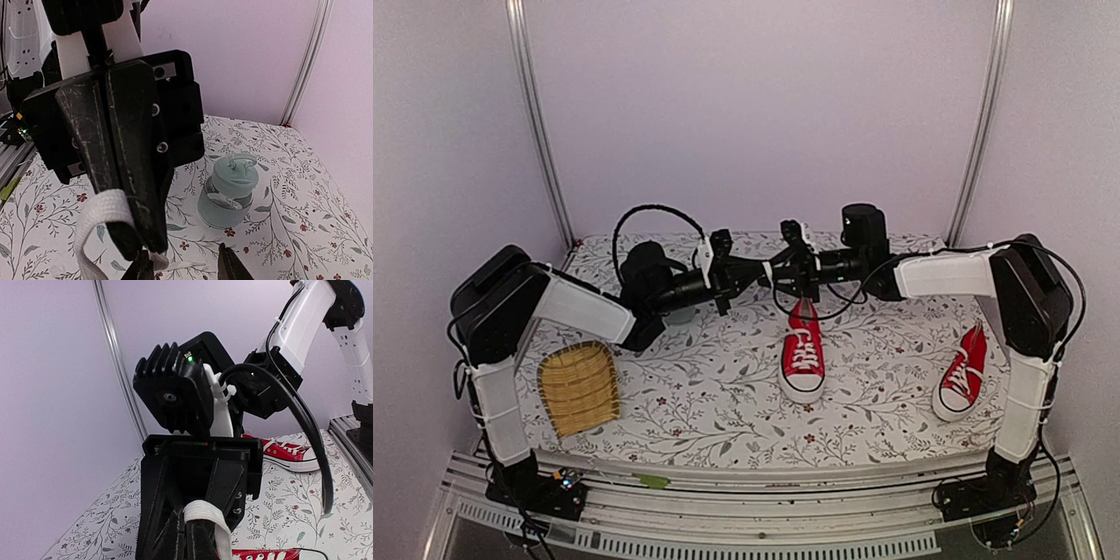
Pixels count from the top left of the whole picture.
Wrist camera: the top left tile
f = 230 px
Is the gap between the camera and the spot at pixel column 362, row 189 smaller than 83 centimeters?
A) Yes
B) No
A
